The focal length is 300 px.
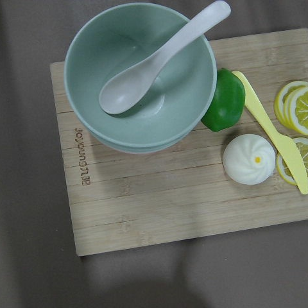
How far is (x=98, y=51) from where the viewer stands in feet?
0.950

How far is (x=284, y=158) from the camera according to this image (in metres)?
0.372

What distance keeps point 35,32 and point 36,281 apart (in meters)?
0.313

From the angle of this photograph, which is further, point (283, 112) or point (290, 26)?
point (290, 26)

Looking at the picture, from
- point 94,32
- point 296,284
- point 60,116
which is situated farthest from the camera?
point 296,284

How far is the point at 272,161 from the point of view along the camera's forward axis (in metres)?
0.344

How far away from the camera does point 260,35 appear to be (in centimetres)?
38.2

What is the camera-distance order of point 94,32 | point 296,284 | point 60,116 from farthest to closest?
point 296,284
point 60,116
point 94,32

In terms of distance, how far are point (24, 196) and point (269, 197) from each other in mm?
303

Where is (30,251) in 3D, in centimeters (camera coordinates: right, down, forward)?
(-15.2, 12.0, 35.7)

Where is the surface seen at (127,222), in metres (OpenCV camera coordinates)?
(-0.032, 0.082, 0.357)

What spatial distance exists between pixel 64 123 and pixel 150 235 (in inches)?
6.71

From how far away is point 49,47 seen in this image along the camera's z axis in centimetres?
37.0

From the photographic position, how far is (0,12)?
368 millimetres

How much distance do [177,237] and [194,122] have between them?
0.168 m

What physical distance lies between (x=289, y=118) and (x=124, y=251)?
25.7cm

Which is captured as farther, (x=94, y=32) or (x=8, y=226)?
(x=8, y=226)

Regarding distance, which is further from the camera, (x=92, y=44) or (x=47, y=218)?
(x=47, y=218)

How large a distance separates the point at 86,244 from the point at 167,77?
0.215 meters

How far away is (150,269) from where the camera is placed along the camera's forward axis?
0.367 meters

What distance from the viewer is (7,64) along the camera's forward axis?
365mm

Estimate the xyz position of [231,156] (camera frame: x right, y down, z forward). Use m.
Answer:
(0.089, 0.003, 0.349)

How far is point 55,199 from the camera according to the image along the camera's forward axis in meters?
0.361
